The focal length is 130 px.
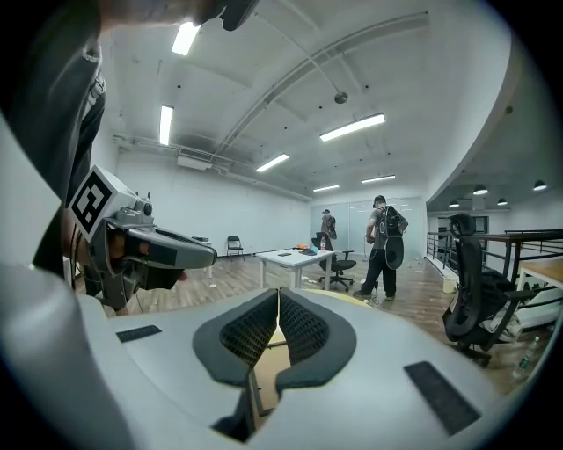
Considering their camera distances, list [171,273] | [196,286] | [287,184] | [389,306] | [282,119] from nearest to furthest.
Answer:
[171,273], [389,306], [196,286], [282,119], [287,184]

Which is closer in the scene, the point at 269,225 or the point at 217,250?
the point at 217,250

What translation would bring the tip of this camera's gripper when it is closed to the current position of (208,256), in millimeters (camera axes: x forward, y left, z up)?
(46, 82, 11)

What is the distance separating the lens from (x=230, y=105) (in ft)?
6.734

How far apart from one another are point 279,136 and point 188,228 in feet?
12.753

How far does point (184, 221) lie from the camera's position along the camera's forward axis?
3555mm

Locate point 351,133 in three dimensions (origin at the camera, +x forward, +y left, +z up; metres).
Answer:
(3.007, -1.997, 2.500)

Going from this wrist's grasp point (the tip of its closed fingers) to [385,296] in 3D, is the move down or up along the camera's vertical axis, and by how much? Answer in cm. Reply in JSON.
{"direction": "down", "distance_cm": 115.8}

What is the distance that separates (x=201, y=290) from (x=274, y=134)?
13.373 feet

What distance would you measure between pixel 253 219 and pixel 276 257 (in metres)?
3.887

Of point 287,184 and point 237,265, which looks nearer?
point 237,265

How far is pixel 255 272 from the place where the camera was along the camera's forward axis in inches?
120.98

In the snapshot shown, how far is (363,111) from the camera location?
2167 millimetres

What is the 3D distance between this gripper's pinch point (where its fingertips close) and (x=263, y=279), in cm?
161.1

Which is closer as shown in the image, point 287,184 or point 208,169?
point 208,169

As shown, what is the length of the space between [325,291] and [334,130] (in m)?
2.579

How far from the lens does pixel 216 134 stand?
2896 millimetres

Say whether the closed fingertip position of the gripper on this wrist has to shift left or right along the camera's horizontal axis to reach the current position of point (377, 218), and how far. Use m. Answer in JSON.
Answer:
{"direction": "right", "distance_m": 1.459}

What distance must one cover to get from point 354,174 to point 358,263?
4.109 m

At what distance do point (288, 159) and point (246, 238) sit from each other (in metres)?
3.412

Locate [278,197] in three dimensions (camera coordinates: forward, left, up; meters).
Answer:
(6.010, 0.056, 1.177)

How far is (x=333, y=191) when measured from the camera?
645.4cm

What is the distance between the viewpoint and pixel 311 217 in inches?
285.02

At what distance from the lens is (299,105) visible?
2.321 meters

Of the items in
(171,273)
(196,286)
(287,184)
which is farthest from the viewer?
(287,184)

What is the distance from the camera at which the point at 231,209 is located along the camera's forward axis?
459.2 centimetres

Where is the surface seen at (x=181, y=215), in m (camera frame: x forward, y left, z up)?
(3.509, 2.990, 0.216)
